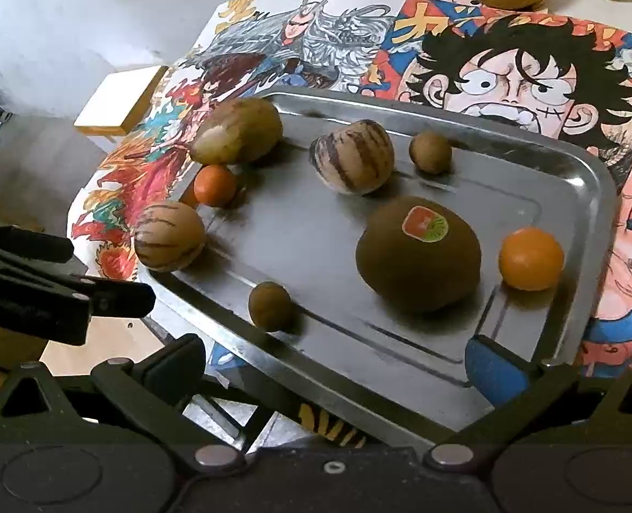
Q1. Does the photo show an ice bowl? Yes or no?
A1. no

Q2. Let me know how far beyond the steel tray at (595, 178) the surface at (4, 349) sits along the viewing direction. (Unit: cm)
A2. 89.9 centimetres

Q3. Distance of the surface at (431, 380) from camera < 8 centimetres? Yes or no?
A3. no

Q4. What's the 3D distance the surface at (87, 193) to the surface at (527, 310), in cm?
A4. 40.9 centimetres

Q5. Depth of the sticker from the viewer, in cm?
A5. 18.6 centimetres

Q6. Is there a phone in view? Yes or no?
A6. no

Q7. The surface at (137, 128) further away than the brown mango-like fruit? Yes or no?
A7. yes

